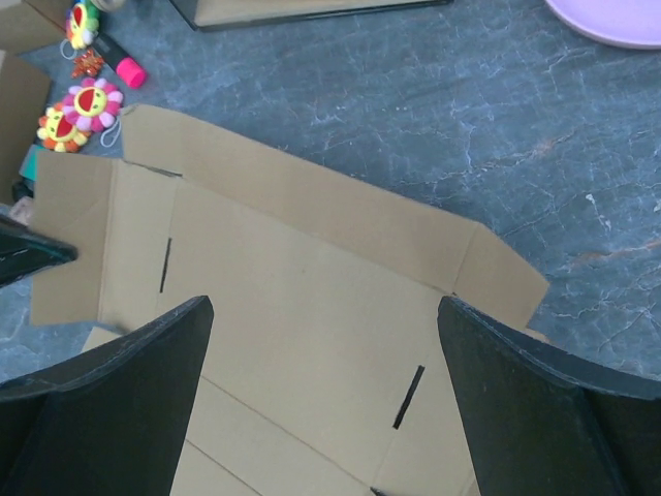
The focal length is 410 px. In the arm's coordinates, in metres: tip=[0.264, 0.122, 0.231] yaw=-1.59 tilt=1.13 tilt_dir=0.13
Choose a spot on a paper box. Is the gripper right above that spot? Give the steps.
Paper box: pixel (326, 271)
Spot straight below the gripper: (393, 326)
Offset right in the picture ≈ -0.050 m
Offset up in the picture ≈ 0.043 m
Picture right, in the arm's axes = (cos(yaw), sin(yaw)) = (cos(-1.59), sin(-1.59)) = (-0.019, -1.000)
Picture up, in the arm's axes = (-sin(yaw), cos(yaw)) = (1.000, -0.019)
Move = offset right × picture right + offset up × picture up = -0.050 × (-0.019, -1.000) + 0.043 × (1.000, -0.019) = (0.044, 0.049) m
New position = tip + move = (0.264, 0.122) + (0.044, 0.049) = (0.308, 0.171) m
Distance to move = √(0.044² + 0.049²) = 0.066 m
Lined up (within 0.02 m)? 0.066 ≥ 0.02, so no
